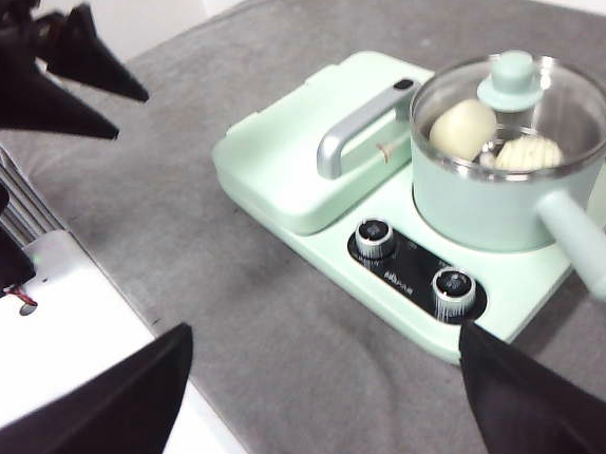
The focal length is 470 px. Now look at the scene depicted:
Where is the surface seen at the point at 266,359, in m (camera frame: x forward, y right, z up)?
(0.432, -0.033, -0.120)

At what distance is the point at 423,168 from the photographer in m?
0.389

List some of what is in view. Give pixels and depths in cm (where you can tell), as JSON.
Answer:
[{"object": "smooth round bun", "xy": [461, 128], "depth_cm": 40.8}, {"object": "glass lid", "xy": [554, 93]}, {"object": "black control strip", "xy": [417, 268], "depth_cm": 40.0}, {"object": "grey desk", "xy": [243, 320], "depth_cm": 46.5}]

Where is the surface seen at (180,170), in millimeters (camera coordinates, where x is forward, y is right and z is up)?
(642, -163, 75)

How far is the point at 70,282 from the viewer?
54.0 cm

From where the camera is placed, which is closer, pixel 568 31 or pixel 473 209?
pixel 473 209

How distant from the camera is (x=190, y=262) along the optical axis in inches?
20.80

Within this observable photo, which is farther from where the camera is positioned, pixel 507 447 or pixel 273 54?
pixel 273 54

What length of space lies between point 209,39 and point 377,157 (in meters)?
0.563

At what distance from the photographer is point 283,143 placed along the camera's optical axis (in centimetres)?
49.6

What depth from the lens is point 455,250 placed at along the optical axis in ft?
1.338

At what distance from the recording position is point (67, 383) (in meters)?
0.454

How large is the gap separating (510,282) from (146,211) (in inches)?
16.79

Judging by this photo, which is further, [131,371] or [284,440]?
[284,440]

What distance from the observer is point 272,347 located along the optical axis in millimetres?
438

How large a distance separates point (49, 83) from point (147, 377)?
24.7 cm

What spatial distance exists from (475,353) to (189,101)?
71.9 cm

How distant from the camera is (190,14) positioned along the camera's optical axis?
158.9 cm
